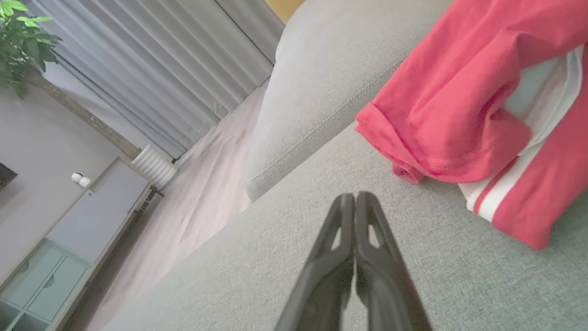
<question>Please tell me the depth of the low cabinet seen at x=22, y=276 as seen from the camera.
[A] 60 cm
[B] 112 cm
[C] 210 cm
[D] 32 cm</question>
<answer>[C] 210 cm</answer>
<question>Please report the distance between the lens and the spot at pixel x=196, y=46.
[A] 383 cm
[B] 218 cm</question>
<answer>[A] 383 cm</answer>
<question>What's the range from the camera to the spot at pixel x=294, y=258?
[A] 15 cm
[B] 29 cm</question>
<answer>[B] 29 cm</answer>
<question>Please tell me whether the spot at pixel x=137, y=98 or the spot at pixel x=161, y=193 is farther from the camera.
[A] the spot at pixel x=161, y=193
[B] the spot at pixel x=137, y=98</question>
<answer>[B] the spot at pixel x=137, y=98</answer>
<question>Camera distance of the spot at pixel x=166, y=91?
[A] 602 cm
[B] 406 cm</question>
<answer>[B] 406 cm</answer>
